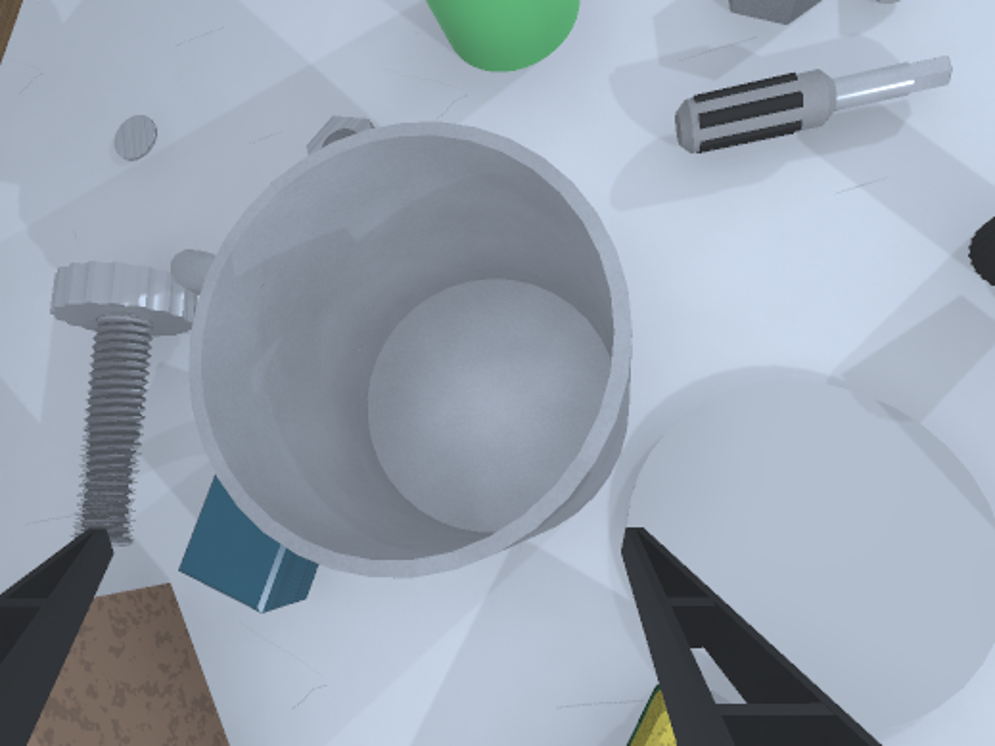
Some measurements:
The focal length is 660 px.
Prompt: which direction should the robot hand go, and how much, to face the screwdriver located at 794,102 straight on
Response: right: 11.9 cm; up: 5.2 cm

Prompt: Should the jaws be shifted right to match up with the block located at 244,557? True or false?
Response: false

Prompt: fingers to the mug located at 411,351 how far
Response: 11.8 cm

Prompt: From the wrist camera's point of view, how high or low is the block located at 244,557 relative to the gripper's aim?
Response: down: 6.8 cm

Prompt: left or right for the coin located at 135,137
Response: left

